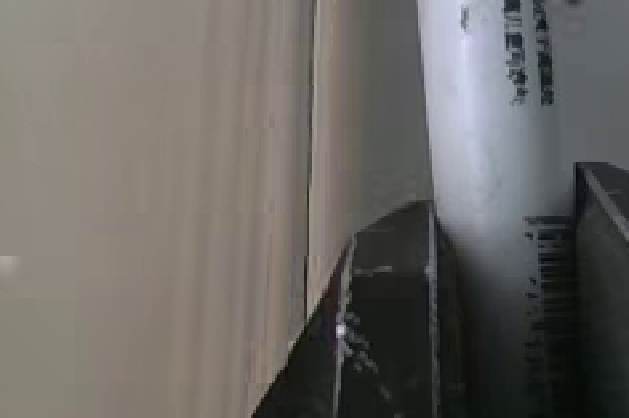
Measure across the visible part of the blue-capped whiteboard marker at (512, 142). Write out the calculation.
Real span ≈ 1.1 cm
Edges: (432, 149), (557, 139)
Apparent span = sqrt((557 - 432)^2 + (149 - 139)^2) = 125 px
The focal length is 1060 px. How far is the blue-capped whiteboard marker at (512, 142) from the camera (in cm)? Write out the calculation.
Distance = focal length * real span / apparent span = 1060 * 1.1 / 125 = 9.3 cm
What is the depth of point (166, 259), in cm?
10.3
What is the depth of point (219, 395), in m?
0.100
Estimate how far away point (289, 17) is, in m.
0.109
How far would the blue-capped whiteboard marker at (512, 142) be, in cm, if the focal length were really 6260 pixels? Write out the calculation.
Distance = focal length * real span / apparent span = 6260 * 1.1 / 125 = 55.1 cm
